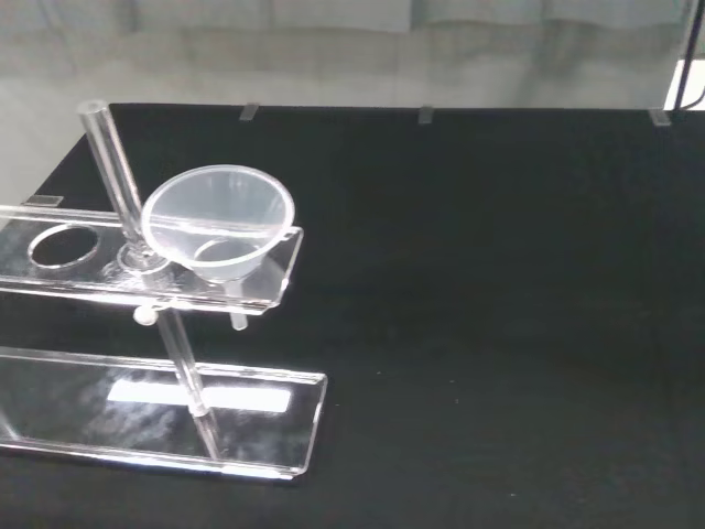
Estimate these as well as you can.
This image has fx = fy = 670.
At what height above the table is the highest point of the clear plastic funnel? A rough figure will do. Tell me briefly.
The top of the clear plastic funnel is 22 cm above the table.
